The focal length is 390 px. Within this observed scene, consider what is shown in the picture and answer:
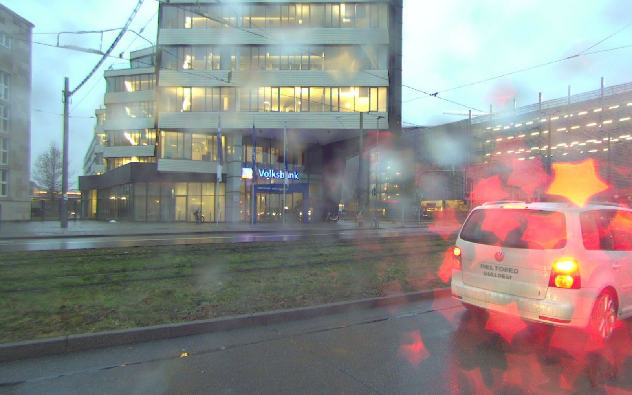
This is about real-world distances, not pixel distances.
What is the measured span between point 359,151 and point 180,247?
20607 mm

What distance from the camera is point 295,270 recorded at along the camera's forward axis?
8.18 m

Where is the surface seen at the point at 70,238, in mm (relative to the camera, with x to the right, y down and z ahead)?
(-9745, 1568, 14941)

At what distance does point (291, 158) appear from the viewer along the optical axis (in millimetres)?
41271

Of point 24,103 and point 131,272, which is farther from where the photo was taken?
point 24,103

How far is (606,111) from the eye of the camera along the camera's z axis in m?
72.7

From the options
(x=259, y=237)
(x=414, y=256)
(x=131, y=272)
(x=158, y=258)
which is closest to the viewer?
(x=131, y=272)

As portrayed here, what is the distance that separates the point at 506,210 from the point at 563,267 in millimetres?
901

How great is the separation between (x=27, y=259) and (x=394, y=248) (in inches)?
415

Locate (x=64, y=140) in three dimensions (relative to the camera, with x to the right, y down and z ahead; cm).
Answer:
(-1549, -334, 2324)

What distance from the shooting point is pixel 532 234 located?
4.65m

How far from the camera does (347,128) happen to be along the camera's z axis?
36018mm

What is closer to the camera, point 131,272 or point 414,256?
point 131,272

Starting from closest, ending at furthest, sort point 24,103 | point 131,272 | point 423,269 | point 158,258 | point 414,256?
point 131,272 < point 423,269 < point 158,258 < point 414,256 < point 24,103

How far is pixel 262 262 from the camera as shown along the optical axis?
920 centimetres

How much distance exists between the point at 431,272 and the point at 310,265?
2640 millimetres

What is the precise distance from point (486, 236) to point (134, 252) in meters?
10.3

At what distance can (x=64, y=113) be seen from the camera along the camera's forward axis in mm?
23342

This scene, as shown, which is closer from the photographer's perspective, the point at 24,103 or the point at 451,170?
the point at 24,103

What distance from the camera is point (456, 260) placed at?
17.5ft

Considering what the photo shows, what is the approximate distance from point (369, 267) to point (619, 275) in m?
4.76

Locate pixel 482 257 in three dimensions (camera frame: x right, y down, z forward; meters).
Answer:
(2.12, 0.73, 4.99)

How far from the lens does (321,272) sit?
798 cm
